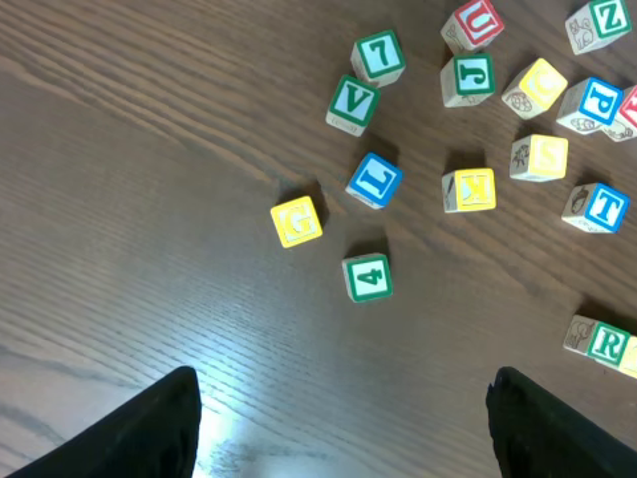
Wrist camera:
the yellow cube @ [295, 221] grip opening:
3 centimetres
